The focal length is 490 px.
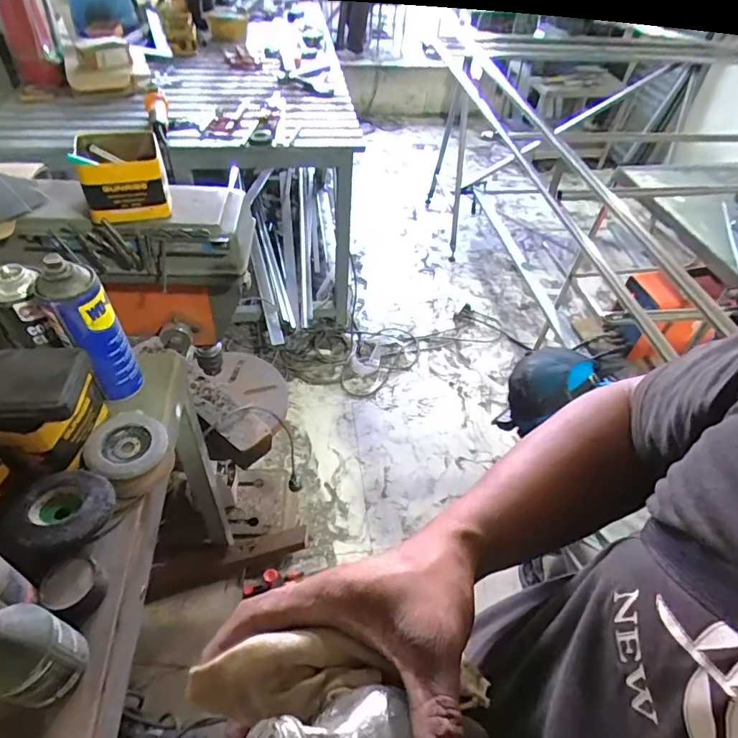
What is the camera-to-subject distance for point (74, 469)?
1.857 ft

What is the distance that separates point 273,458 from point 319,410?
286mm

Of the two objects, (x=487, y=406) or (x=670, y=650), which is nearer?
(x=670, y=650)

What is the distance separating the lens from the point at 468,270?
2.48 metres

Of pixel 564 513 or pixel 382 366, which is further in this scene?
pixel 382 366

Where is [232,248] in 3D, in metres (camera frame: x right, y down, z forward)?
(-0.218, -0.194, 0.789)

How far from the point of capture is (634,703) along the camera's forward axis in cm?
23.9

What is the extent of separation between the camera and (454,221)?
2.58 m

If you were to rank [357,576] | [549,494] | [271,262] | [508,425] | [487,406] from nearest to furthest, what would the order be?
[357,576] → [549,494] → [508,425] → [487,406] → [271,262]

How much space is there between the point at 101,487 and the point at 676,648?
1.736 ft

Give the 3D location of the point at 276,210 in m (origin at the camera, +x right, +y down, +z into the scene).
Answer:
(-0.524, -0.896, 2.790)

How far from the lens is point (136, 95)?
67.16 inches

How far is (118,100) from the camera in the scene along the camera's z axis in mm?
1711

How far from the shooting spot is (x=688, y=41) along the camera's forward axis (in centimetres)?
162.5

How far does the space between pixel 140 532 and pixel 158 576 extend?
2.108 ft

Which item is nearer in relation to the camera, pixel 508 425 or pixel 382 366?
pixel 508 425

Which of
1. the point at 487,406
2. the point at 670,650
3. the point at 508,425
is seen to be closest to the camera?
the point at 670,650

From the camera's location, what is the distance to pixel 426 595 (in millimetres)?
287

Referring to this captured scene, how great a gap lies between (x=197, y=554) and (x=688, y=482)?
1.09 m

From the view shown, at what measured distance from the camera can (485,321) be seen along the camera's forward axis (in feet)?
7.35

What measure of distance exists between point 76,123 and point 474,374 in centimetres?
173.5

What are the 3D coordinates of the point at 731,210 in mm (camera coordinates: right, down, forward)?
(924, -404, 1252)

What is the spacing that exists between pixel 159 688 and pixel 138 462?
67.3cm
